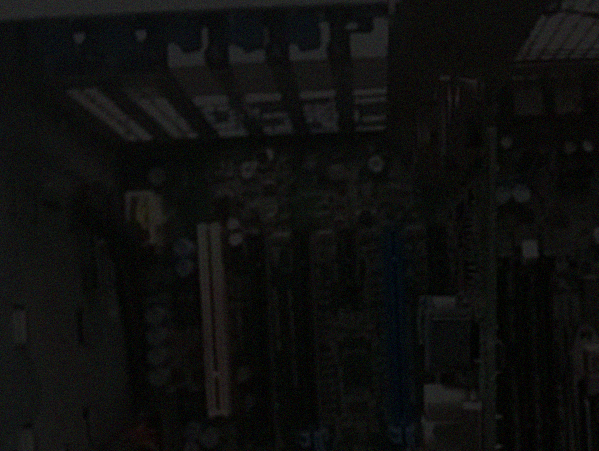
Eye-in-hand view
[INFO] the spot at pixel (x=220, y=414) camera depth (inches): 15.2
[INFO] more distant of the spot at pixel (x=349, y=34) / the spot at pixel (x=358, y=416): spot at pixel (x=358, y=416)
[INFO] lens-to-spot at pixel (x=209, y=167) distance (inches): 16.4
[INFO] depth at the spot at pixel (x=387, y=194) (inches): 16.0
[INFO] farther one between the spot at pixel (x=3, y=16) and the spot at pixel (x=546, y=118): spot at pixel (x=546, y=118)
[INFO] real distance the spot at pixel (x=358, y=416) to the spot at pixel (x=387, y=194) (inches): 4.1
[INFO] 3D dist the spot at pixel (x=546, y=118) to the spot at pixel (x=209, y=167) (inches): 6.1
